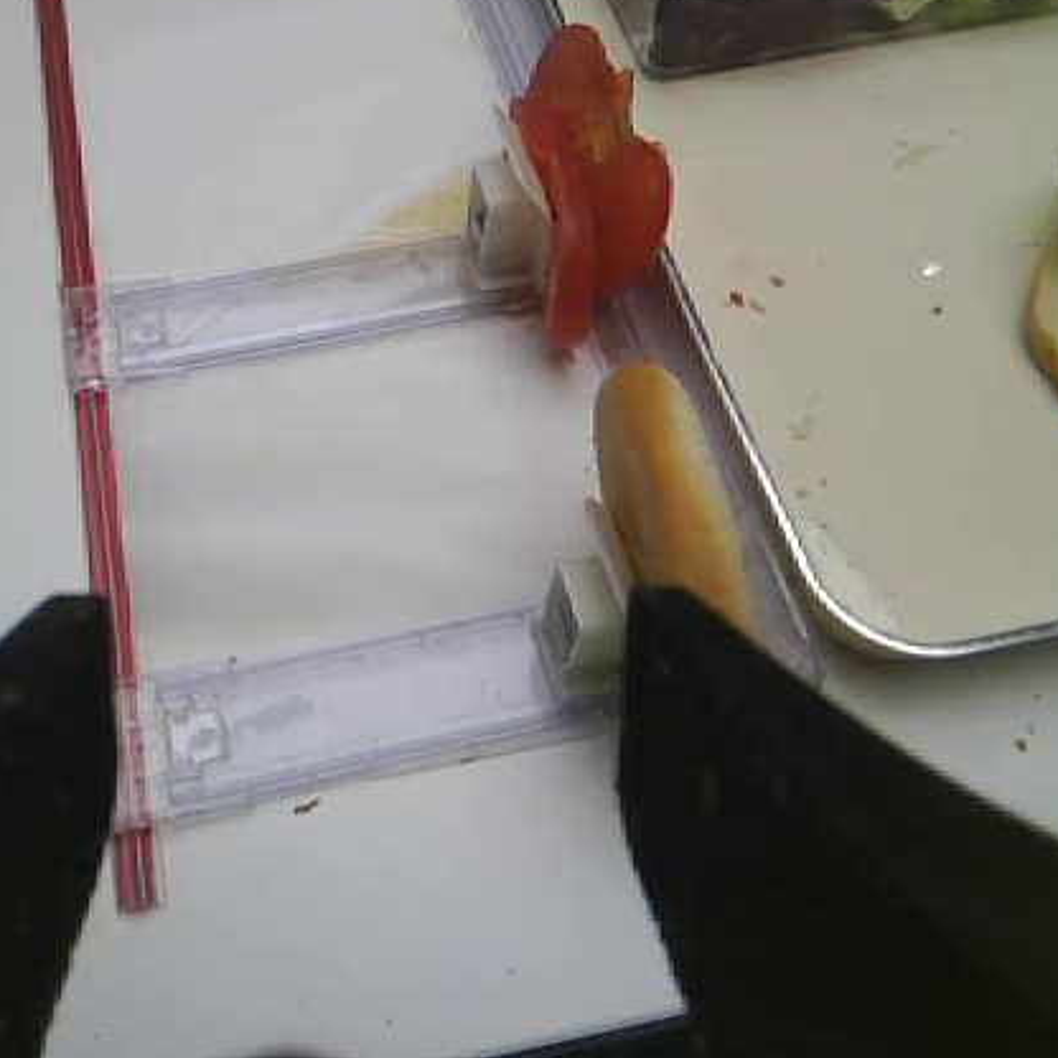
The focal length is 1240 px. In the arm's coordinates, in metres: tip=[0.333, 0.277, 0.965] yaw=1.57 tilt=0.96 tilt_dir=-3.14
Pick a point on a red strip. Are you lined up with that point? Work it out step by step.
Red strip: at (95, 438)
Where the gripper would land if it went straight down: (372, 1000)
Error right in the image ~ -0.083 m
Error up in the image ~ 0.157 m
Image right, in the arm's axes = (cos(yaw), sin(yaw)) = (cos(1.57), sin(1.57)) = (0.001, 1.000)
Image up, in the arm's axes = (-sin(yaw), cos(yaw)) = (-1.000, 0.001)
Move = error right * image right + error up * image up = -0.083 * (0.001, 1.000) + 0.157 * (-1.000, 0.001) = (-0.157, -0.083) m
New position = tip + move = (0.333, 0.277) + (-0.157, -0.083) = (0.176, 0.194) m
Distance to move = sqrt((-0.157)**2 + (-0.083)**2) = 0.178 m
Lined up (within 0.02 m)? 0.178 >= 0.02, so no
